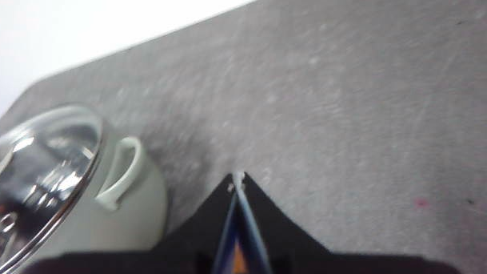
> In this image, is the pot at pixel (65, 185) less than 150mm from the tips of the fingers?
No.
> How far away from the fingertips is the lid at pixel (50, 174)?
378mm.
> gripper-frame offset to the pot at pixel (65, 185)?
Left: 202mm / down: 162mm / forward: 252mm.
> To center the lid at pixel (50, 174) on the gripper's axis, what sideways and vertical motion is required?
Left: 223mm / down: 154mm.
